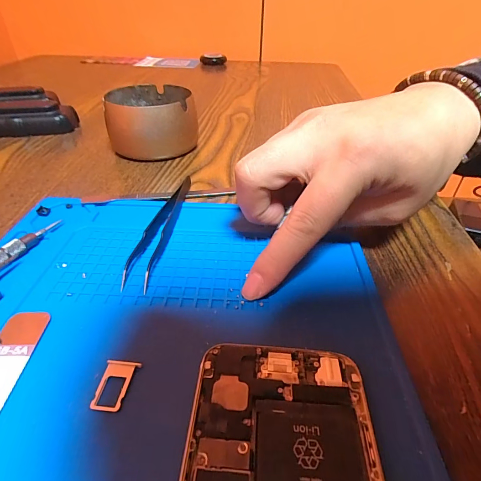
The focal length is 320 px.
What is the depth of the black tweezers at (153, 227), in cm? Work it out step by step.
Opposite edges: (191, 181), (143, 291)
Real size across the line of sight ~ 8.3 cm
Size in pixels = sqrt((191 - 143)**2 + (291 - 181)**2) = 120 px
Depth = focal length * real size / size in pixels = 320 * 8.3 / 120 = 22.1 cm
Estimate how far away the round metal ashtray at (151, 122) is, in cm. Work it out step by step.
Opposite edges: (105, 122), (198, 122)
Real size across the line of sight ~ 9.4 cm
Size in pixels = 198 - 105 = 93 px
Depth = focal length * real size / size in pixels = 320 * 9.4 / 93 = 32.3 cm
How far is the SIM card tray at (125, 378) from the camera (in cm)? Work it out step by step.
Opposite edges: (125, 361), (104, 411)
Real size across the line of sight ~ 2.2 cm
Size in pixels = sqrt((125 - 104)**2 + (411 - 361)**2) = 54 px
Depth = focal length * real size / size in pixels = 320 * 2.2 / 54 = 13.0 cm
